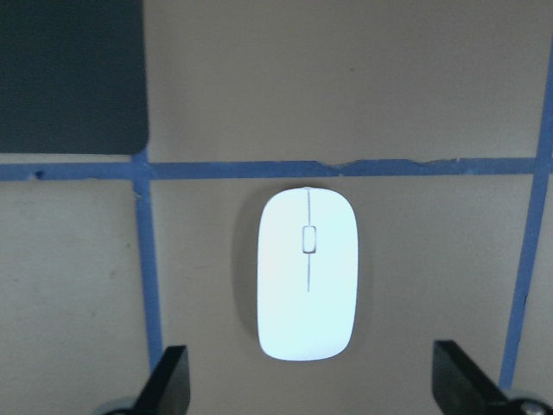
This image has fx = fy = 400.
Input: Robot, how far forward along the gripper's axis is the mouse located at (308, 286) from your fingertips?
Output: 6.8 centimeters.
